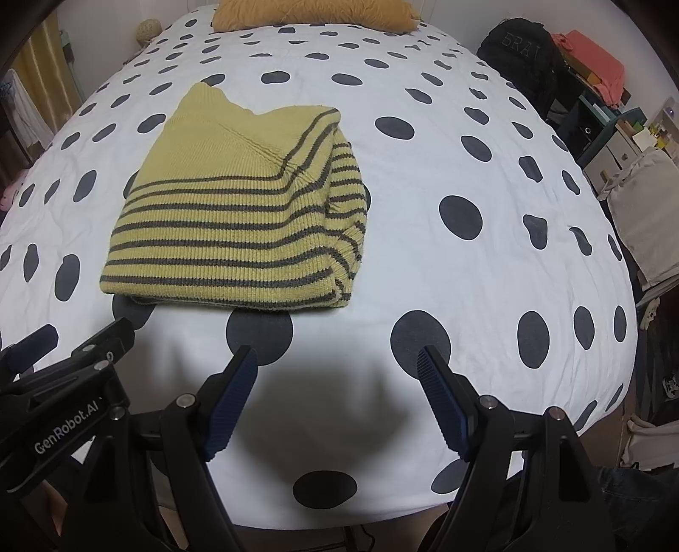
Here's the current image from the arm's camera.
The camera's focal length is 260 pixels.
Of the two, the surface at [389, 121] and the surface at [312, 356], the farther is the surface at [389, 121].
The surface at [290, 351] appears at a camera distance of 8.3 inches.
The straight-line distance between the surface at [312, 356] and the surface at [122, 182] is 14.1 inches.
When the surface at [343, 416] and the surface at [122, 182] are compared by distance to the camera, the closer is the surface at [343, 416].
The nearer to the camera, of the surface at [397, 227] and the surface at [223, 209], is the surface at [223, 209].
